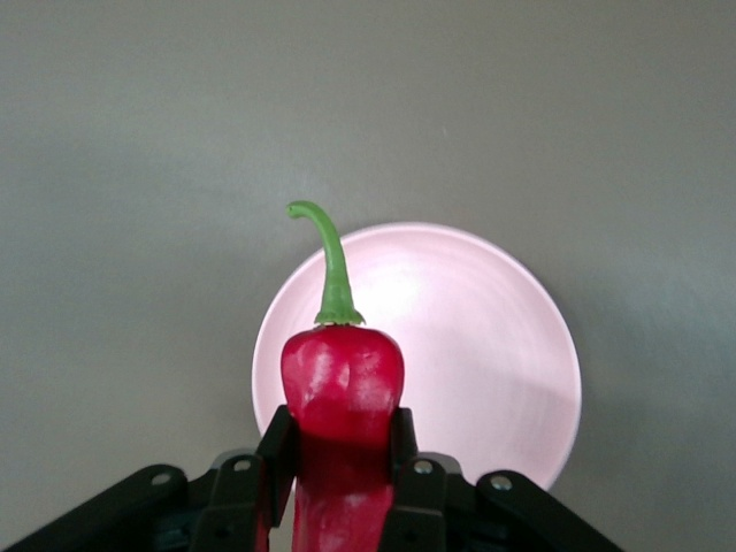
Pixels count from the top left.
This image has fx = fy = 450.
- camera-to-point (263, 30) distance: 11.6 inches
- viewer distance to the red chili pepper at (343, 386): 5.5 inches
- point (581, 450) depth from viewpoint: 11.1 inches
- which nearer point (692, 481) vs point (76, 454): point (692, 481)
